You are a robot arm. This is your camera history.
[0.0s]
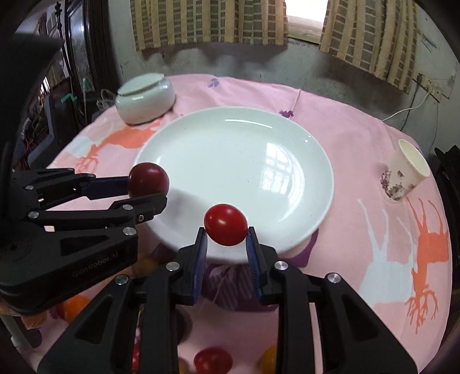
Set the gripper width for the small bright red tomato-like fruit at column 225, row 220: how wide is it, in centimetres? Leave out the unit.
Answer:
2.9
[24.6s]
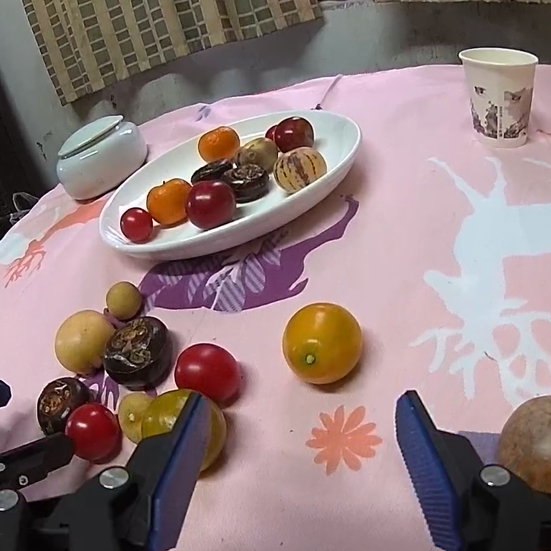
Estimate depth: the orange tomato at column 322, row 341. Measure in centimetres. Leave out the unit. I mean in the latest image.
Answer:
17.1
